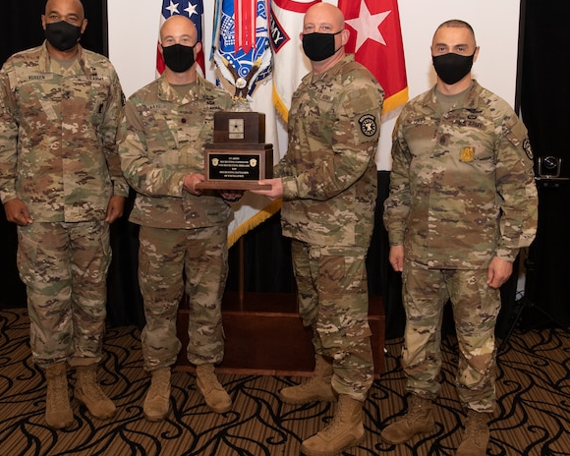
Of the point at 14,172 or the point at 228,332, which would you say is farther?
the point at 228,332

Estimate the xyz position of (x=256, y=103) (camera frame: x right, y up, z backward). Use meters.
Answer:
(-0.14, 0.62, -2.93)

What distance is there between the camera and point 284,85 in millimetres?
2854

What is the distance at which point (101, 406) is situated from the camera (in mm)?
2589

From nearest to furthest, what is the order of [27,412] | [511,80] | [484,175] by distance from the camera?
[484,175]
[27,412]
[511,80]

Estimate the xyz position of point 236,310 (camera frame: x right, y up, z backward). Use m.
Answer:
(-0.25, -0.42, -3.03)

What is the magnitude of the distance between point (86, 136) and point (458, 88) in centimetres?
153

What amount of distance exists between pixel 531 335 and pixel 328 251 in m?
1.97

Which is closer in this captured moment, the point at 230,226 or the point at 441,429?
the point at 441,429

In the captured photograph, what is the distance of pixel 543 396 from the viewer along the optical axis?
2.85 m

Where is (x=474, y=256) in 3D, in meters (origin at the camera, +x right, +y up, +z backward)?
(0.70, -0.11, -2.19)

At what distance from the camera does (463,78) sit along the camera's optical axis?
7.11 ft

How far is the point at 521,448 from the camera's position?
94.6 inches

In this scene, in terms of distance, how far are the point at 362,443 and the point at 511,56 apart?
2183 millimetres

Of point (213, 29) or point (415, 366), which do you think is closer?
point (415, 366)

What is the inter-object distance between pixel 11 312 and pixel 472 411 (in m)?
3.12

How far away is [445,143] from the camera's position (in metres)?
2.18

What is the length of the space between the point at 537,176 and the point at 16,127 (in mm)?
2773

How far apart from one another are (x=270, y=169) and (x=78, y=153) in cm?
83

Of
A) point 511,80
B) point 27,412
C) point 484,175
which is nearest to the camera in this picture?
point 484,175

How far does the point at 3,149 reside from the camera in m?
2.45

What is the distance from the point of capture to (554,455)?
7.73ft

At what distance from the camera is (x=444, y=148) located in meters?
2.18
